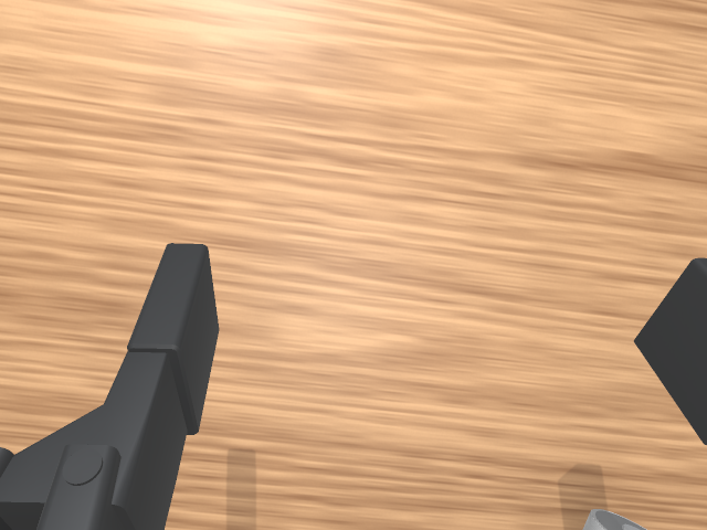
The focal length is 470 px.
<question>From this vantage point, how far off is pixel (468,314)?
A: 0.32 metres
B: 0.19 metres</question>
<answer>B</answer>
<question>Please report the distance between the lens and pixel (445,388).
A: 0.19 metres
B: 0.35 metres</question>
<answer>A</answer>
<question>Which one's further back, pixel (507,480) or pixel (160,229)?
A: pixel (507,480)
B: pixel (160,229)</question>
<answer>A</answer>
